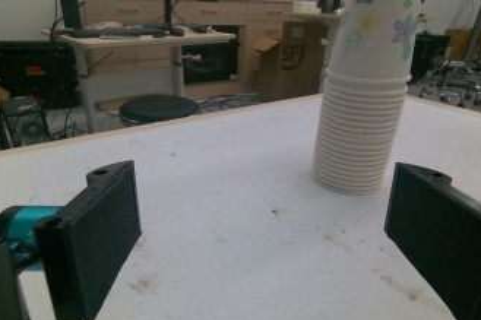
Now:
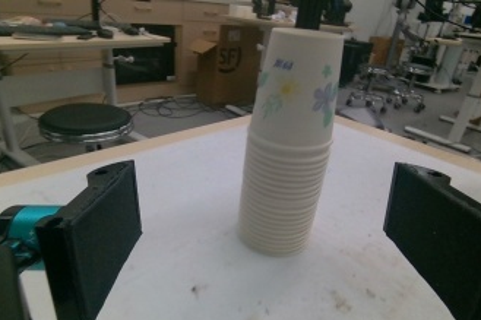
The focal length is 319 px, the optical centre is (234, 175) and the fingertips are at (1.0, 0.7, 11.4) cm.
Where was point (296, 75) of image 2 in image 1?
[377, 8]
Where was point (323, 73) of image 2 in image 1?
[404, 4]
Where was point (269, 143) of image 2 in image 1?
[347, 78]
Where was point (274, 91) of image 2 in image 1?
[354, 26]
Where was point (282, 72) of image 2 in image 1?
[364, 7]
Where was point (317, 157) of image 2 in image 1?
[395, 91]
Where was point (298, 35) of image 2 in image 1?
out of view
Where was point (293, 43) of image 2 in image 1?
out of view
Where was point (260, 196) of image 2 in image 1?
[337, 132]
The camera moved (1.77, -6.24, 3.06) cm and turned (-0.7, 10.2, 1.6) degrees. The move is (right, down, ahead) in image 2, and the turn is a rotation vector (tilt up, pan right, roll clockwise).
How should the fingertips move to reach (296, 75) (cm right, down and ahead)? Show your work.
Same point in image 1: (377, 8)
Lens distortion: small
With the camera's turn undone = (377, 8) rotated by (0.7, -10.2, -1.6) degrees = (309, 10)
Parallax in y = 10 - 75 = -65 px
Pixels from centre = 10 - 175 = -165 px
Depth = (focal length * move down - pixels from centre * move ahead) / parallax = (319 * (-6.24) - (-165) * 3.06) / (-65) = (-1990.56 - (-504.9)) / (-65) = -1485.66 / (-65) = 22.9 cm
Right of the camera = (x - centre x) * depth / focal length = (296 - 234) * 22.9 / 319 = 4.5 cm
Down from the camera = (y - centre y) * depth / focal length = (75 - 175) * 22.9 / 319 = -7.2 cm
Offset = (right, down, depth) - fingertips = (4.5, -7.2, 22.9) - (1.0, 0.7, 11.4) = (3.5, -7.9, 11.5) cm
Would closing now pinch that exact spot? no
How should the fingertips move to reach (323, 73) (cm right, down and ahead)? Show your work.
Same point in image 1: (404, 4)
Lens distortion: small
With the camera's turn undone = (404, 4) rotated by (0.7, -10.2, -1.6) degrees = (333, 8)
Parallax in y = 8 - 73 = -65 px
Pixels from centre = 8 - 175 = -167 px
Depth = (focal length * move down - pixels from centre * move ahead) / parallax = (319 * (-6.24) - (-167) * 3.06) / (-65) = (-1990.56 - (-511.02)) / (-65) = -1479.54 / (-65) = 22.8 cm
Right of the camera = (x - centre x) * depth / focal length = (323 - 234) * 22.8 / 319 = 6.4 cm
Down from the camera = (y - centre y) * depth / focal length = (73 - 175) * 22.8 / 319 = -7.3 cm
Offset = (right, down, depth) - fingertips = (6.4, -7.3, 22.8) - (1.0, 0.7, 11.4) = (5.4, -8.0, 11.4) cm
Would closing now pinch that exact spot? no
